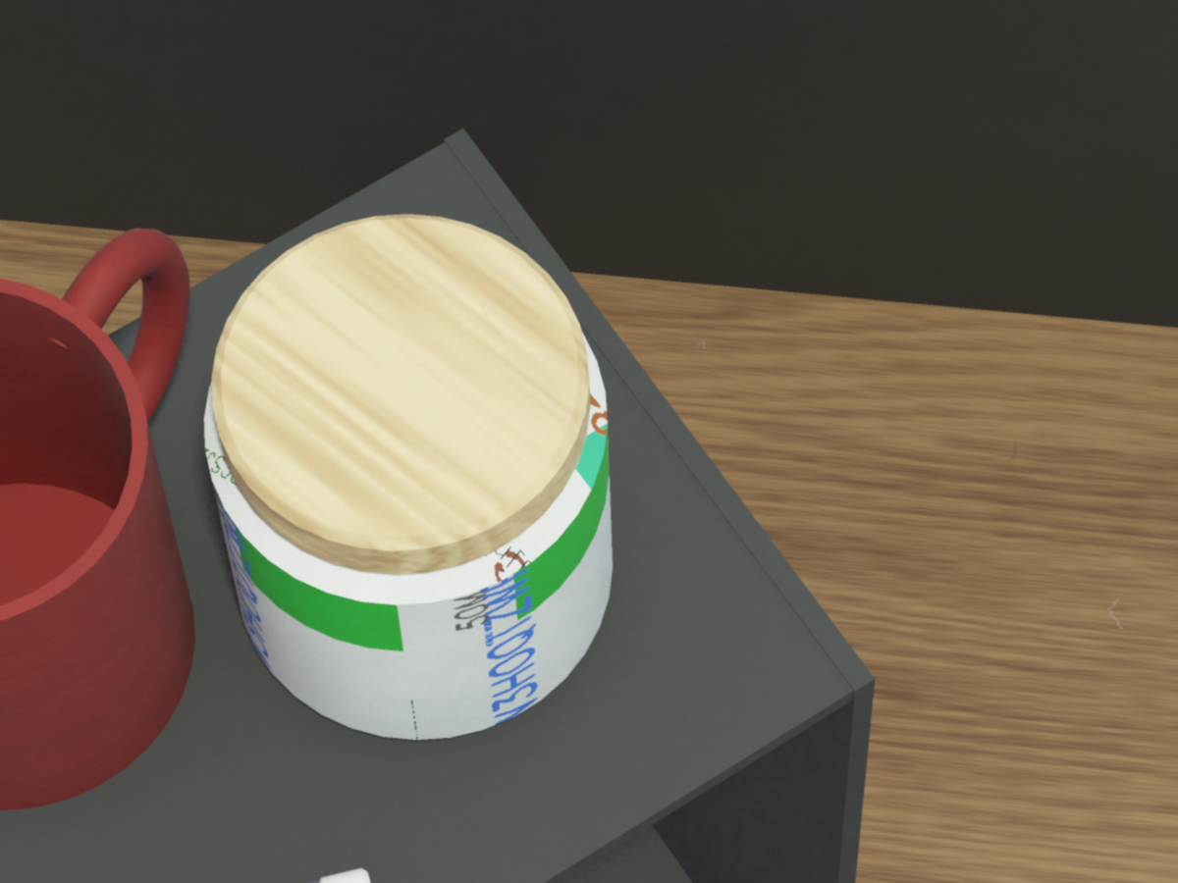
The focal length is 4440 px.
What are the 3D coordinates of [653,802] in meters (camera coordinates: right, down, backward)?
(0.013, 0.075, -0.926)

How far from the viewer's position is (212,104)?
3.961 feet

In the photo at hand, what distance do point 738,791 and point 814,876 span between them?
0.03m

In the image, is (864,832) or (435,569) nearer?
(435,569)

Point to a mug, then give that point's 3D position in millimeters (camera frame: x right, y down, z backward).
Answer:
(57, 494), at (-114, 12, -955)

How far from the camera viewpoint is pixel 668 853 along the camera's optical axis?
3.889 ft

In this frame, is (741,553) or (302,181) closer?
(741,553)

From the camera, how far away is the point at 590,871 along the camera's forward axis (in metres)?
1.18

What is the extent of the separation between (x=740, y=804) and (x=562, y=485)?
0.776 feet

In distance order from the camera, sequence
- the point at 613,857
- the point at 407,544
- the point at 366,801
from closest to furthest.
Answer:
1. the point at 407,544
2. the point at 366,801
3. the point at 613,857

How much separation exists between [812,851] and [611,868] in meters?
0.15

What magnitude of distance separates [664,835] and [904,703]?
0.258ft

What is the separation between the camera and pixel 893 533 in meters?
1.23

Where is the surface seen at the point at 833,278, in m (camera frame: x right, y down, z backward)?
(0.069, -0.046, -1.255)

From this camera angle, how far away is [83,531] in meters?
0.95

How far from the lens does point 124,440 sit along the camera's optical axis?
2.969ft

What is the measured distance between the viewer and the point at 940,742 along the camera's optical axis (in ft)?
3.95

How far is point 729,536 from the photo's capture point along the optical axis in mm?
952
